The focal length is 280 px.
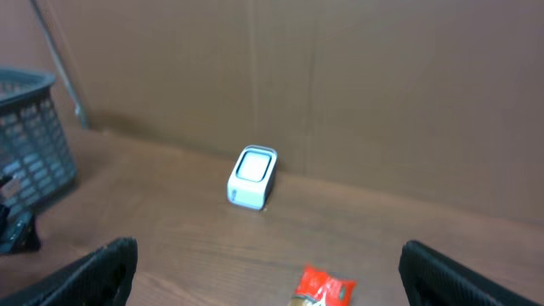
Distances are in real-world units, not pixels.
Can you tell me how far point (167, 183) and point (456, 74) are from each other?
2.257ft

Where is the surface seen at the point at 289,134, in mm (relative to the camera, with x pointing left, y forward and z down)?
(-50, 693, -43)

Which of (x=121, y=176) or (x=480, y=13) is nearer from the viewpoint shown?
(x=480, y=13)

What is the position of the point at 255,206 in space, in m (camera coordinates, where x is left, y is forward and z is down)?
(0.032, 0.632, 0.126)

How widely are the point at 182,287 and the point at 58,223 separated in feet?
1.183

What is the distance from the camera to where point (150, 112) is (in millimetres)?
859

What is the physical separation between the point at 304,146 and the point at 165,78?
1.397 feet

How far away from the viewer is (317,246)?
0.551 meters

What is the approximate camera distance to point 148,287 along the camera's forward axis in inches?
19.27

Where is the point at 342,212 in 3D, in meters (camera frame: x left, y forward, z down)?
(-0.166, 0.623, 0.138)

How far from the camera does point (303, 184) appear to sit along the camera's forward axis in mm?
709

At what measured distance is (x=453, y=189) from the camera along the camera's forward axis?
1.969 ft

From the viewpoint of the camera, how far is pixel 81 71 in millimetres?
888

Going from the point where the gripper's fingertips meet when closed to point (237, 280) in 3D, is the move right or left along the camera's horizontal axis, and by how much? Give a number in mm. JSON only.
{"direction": "left", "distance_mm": 57}

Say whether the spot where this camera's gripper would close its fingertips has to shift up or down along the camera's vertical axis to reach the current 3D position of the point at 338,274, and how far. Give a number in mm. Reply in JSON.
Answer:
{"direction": "down", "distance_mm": 188}

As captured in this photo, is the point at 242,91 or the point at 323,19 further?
the point at 242,91

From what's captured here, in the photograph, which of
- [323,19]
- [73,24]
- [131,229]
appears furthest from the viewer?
[73,24]

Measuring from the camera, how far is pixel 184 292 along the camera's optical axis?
480 mm

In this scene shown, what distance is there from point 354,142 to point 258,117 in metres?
0.243

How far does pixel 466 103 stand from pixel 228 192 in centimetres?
51.3

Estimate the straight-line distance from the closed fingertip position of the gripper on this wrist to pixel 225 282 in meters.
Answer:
0.452

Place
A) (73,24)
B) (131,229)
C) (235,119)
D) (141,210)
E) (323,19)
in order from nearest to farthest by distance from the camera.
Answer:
(323,19)
(131,229)
(141,210)
(235,119)
(73,24)

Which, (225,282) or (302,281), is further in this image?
(225,282)

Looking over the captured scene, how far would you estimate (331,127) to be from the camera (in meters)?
0.636

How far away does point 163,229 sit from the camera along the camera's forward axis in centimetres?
60.0

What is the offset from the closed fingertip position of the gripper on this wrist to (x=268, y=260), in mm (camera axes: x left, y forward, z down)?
(2, 433, 173)

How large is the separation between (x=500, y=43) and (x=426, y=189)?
31.9 centimetres
